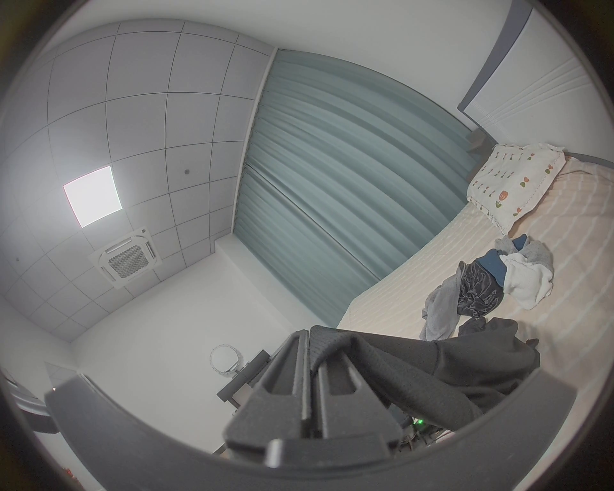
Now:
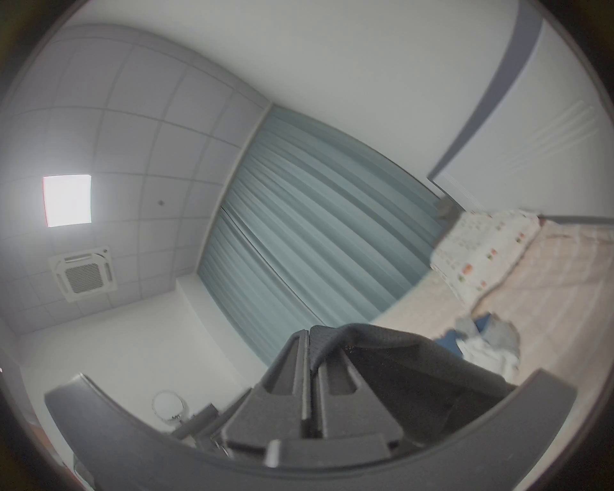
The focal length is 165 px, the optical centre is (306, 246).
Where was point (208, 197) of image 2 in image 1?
[231, 156]
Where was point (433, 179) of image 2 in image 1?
[464, 110]
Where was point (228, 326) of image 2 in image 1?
[270, 276]
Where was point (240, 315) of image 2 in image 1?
[280, 264]
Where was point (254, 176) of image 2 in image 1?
[273, 125]
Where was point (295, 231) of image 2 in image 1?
[326, 174]
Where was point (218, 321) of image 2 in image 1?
[260, 273]
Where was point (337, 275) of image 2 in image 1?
[373, 213]
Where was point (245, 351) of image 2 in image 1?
[288, 297]
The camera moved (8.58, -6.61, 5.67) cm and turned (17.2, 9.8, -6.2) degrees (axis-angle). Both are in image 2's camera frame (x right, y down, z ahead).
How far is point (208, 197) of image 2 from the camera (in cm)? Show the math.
Same point in image 1: (231, 156)
Lens distortion: too large to triangulate
Estimated depth ≈ 214.4 cm
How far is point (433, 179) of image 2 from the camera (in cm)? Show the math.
Same point in image 1: (464, 110)
Lens distortion: too large to triangulate
Estimated depth ≈ 88.2 cm
